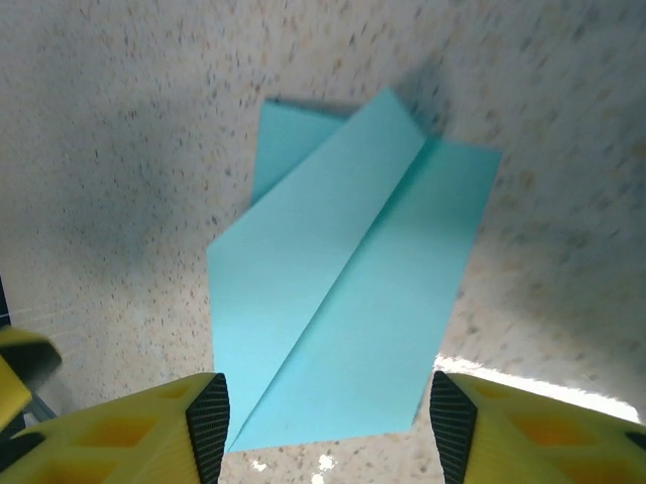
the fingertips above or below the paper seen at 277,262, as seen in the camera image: below
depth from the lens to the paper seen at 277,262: 152 millimeters
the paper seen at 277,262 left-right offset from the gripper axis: left by 20 millimeters
